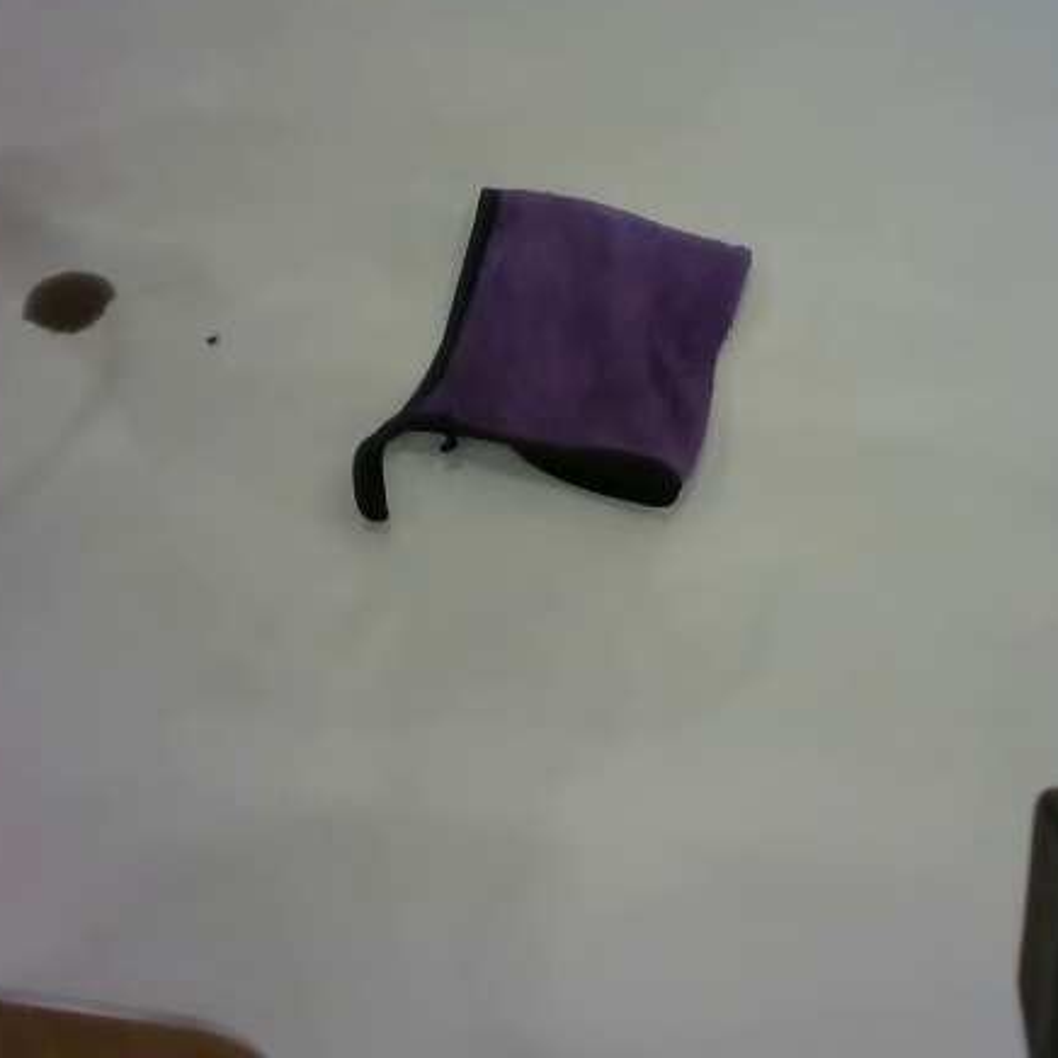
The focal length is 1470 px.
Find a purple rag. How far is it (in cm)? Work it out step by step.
Pixel: (593, 340)
Endpoints: (438, 349), (708, 421)
Apparent size = sqrt((708 - 438)^2 + (421 - 349)^2) = 279 px
Physical size ≈ 10.8 cm
Distance = focal length * physical size / apparent size = 1470 * 10.8 / 279 = 56.9 cm
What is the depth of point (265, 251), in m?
0.596
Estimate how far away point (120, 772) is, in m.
0.484
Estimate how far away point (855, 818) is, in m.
0.484
